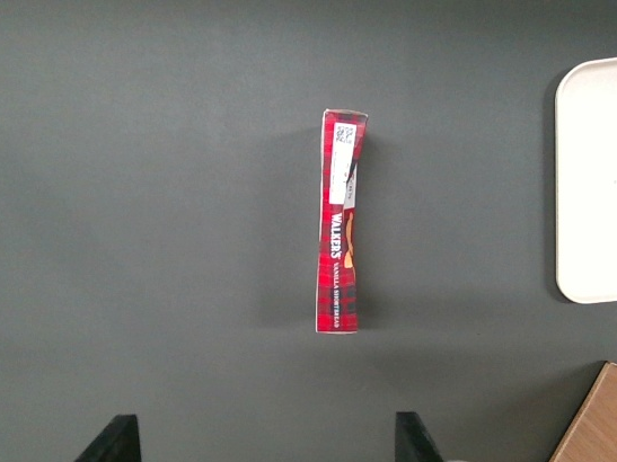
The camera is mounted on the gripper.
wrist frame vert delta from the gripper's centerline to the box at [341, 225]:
Up by 2.3 in.
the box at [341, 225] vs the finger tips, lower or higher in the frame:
Higher.
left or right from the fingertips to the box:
Right.
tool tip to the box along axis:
10.1 in.
